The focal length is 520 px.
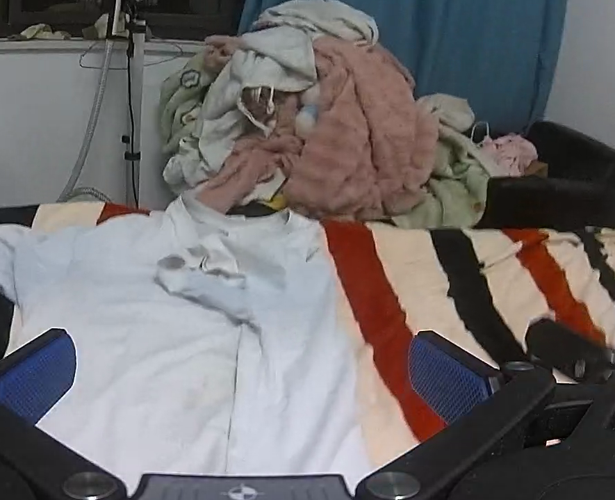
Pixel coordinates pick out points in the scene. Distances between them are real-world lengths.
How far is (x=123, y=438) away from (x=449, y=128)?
5.359 feet

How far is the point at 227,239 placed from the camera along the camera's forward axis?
807mm

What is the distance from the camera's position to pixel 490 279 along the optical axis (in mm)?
919

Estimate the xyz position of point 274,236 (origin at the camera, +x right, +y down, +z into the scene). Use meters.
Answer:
(-0.055, -0.023, 0.869)

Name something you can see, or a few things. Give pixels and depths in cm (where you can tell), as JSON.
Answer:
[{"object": "striped blanket", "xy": [481, 283], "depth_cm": 90.1}, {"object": "pale blue T-shirt", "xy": [169, 338], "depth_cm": 61.6}, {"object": "black armchair", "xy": [566, 178]}]

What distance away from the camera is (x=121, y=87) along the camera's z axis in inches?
64.89

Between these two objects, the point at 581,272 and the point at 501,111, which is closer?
the point at 581,272

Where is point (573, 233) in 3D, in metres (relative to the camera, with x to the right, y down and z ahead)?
(0.623, -0.029, 1.102)

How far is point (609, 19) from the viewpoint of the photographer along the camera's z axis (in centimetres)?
177.4

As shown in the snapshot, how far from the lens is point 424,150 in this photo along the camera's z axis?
156.5 centimetres

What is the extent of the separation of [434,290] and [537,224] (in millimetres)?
913

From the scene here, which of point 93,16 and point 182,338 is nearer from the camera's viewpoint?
point 182,338

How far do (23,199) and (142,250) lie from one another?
1408 mm

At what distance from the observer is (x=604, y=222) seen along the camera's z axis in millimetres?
1666

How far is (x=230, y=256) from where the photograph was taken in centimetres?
78.6

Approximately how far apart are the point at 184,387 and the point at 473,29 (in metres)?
1.972

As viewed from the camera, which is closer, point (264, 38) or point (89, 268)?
point (89, 268)

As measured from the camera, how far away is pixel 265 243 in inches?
32.35
